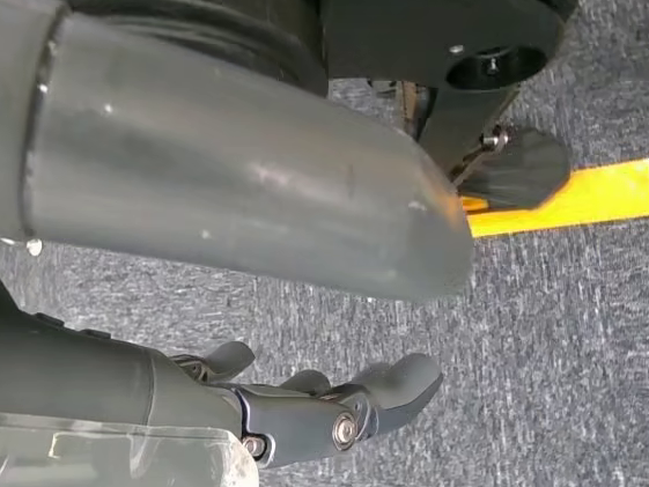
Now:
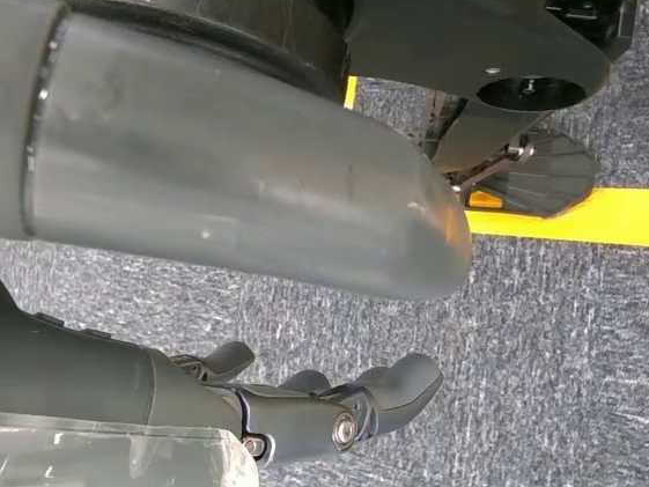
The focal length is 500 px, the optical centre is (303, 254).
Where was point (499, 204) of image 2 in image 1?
[484, 205]
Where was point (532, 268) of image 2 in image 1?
[530, 261]
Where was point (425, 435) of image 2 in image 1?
[461, 450]
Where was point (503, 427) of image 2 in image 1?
[538, 425]
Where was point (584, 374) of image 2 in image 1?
[606, 354]
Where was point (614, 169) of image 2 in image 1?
[586, 151]
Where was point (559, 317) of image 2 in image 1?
[567, 303]
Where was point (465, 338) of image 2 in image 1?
[480, 343]
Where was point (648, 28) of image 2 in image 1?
[585, 18]
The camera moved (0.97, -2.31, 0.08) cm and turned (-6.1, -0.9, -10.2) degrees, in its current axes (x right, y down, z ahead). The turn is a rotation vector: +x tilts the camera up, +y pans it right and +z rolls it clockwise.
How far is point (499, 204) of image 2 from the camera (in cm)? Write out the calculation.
Match in image 1: (484, 205)
Lens distortion: small
Without the rotation = (484, 205) rotated by (6.1, 0.9, 10.2) degrees = (506, 185)
Shift in y = 185 − 204 = -19 px
Pixels from centre = 185 − 254 = -69 px
Depth = (focal length × move down − pixels from centre × move ahead) ÷ shift = (500 × (-2.31) − (-69) × 0.08) ÷ (-19) = (-1155 − (-5.52)) ÷ (-19) = -1149.48 ÷ (-19) = 60.5 cm
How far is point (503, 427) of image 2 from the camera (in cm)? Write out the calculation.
Match in image 1: (538, 425)
Lens distortion: small
Without the rotation = (538, 425) rotated by (6.1, 0.9, 10.2) degrees = (511, 407)
Shift in y = 407 − 427 = -20 px
Pixels from centre = 407 − 254 = 153 px
Depth = (focal length × move down − pixels from centre × move ahead) ÷ shift = (500 × (-2.31) − 153 × 0.08) ÷ (-20) = (-1155 − 12.24) ÷ (-20) = -1167.24 ÷ (-20) = 58.4 cm
